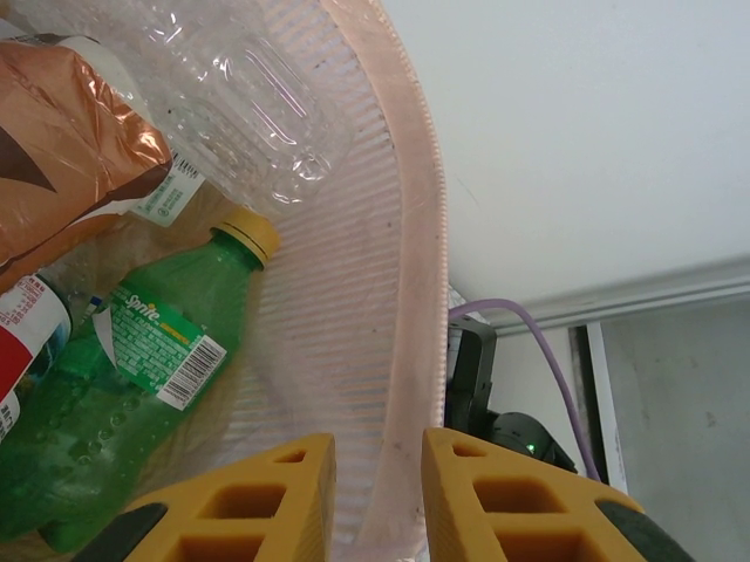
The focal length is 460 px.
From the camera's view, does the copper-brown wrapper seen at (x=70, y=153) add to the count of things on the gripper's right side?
No

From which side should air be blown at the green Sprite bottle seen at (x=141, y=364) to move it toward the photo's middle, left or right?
Left

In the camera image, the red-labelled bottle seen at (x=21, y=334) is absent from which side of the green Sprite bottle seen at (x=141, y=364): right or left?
Right

